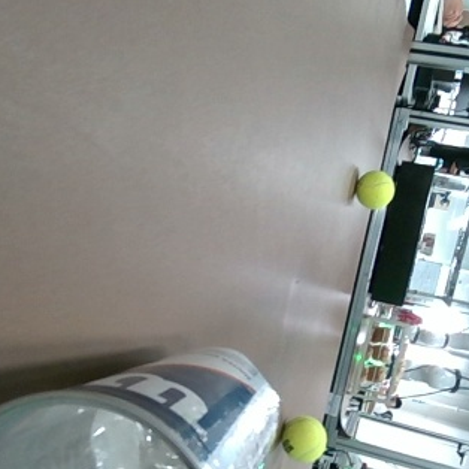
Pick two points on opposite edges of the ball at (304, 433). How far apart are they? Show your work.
True size ≈ 6.7 cm
Edges: (304, 415), (304, 462)
Apparent size = 462 - 415 = 47 px
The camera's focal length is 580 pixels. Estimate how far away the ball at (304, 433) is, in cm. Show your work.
Distance from the camera = focal length * true size / apparent size = 580 * 6.7 / 47 = 82.7 cm
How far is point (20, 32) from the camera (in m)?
0.165
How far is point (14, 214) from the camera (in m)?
0.181
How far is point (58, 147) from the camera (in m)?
0.194
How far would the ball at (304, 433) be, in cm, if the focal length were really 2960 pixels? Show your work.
Distance from the camera = focal length * true size / apparent size = 2960 * 6.7 / 47 = 422.0 cm
